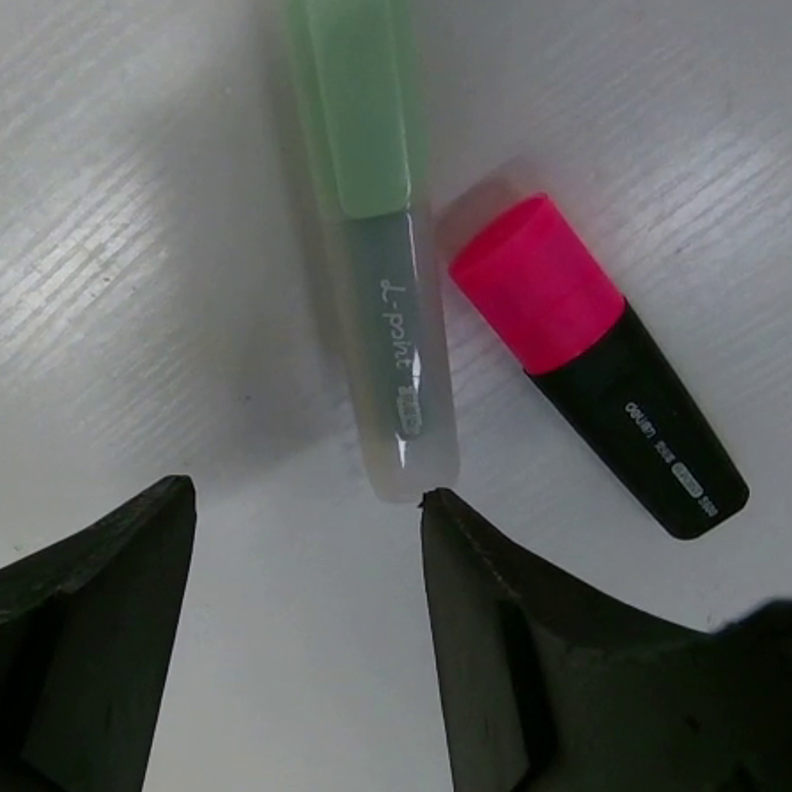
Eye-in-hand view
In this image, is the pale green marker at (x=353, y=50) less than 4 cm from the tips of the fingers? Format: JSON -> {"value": false}
